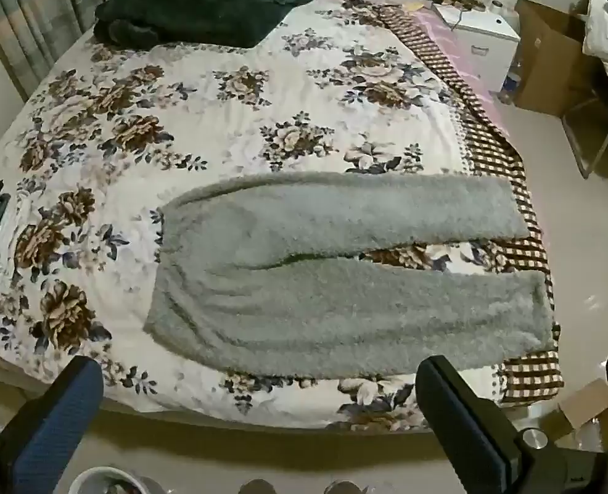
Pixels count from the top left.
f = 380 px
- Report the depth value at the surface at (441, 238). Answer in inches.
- about 31.9 in
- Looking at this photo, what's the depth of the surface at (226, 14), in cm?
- about 115.6 cm
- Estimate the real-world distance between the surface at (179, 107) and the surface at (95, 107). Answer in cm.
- about 30.5 cm
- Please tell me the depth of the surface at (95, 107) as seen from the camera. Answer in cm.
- about 103.3 cm
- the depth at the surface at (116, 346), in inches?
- about 27.6 in
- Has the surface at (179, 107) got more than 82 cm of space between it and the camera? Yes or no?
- yes
